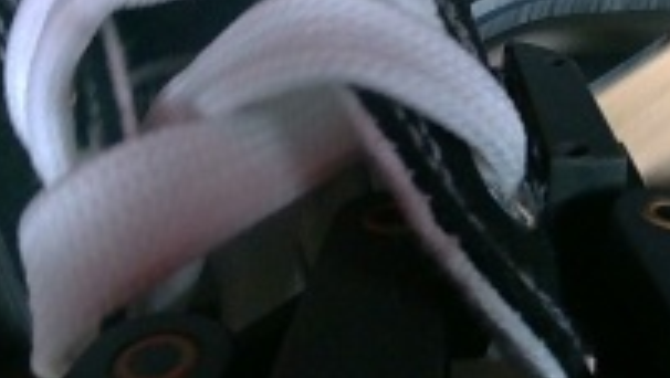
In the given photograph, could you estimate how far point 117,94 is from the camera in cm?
9.0

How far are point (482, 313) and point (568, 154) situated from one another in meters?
0.025

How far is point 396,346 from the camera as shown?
6.3 centimetres

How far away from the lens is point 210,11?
8.6 centimetres

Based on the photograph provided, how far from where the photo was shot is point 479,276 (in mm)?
73

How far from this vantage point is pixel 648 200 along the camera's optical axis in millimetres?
77

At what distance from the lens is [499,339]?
7.3cm

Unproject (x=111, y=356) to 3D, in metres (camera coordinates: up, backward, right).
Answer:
(-0.014, -0.066, -0.019)

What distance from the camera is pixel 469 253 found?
0.074 meters

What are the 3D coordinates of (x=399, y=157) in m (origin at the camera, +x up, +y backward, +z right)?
(0.003, -0.077, 0.007)

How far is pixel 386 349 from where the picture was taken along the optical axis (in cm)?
6.3

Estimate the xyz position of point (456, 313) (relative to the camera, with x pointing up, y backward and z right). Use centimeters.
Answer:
(-1.2, -7.1, 1.2)

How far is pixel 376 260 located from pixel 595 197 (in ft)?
0.094

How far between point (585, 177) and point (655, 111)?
192 mm

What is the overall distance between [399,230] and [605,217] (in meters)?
0.025

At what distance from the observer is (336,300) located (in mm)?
69
